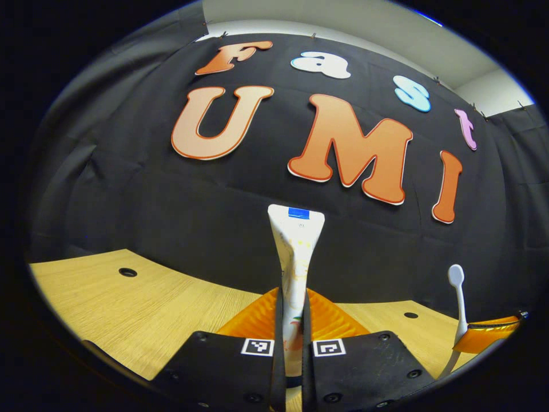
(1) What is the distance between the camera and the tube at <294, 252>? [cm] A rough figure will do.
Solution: Depth: 13 cm.
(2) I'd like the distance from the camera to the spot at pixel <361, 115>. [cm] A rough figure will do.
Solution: Approximately 53 cm.
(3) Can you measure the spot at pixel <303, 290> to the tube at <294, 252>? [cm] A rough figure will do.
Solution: Close to 3 cm.
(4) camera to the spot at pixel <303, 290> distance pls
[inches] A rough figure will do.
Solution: It's roughly 4 in from the lens.
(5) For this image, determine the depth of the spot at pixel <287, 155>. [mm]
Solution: Roughly 533 mm from the viewpoint.
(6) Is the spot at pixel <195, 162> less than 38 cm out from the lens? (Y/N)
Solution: N
